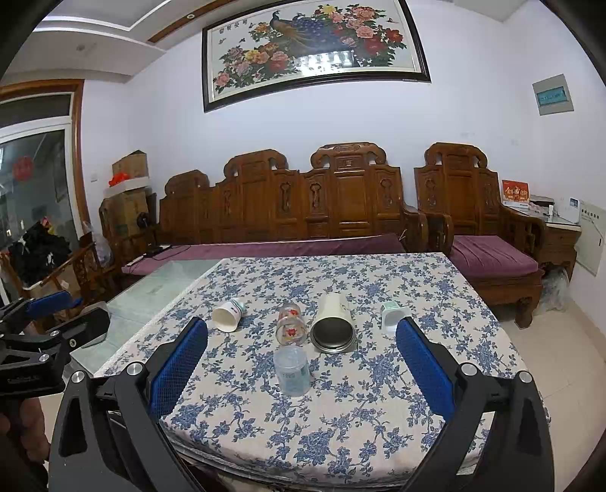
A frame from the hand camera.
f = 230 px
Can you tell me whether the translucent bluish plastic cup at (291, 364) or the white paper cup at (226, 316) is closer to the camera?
The translucent bluish plastic cup is in front.

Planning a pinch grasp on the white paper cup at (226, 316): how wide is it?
I'd put it at 0.064 m.

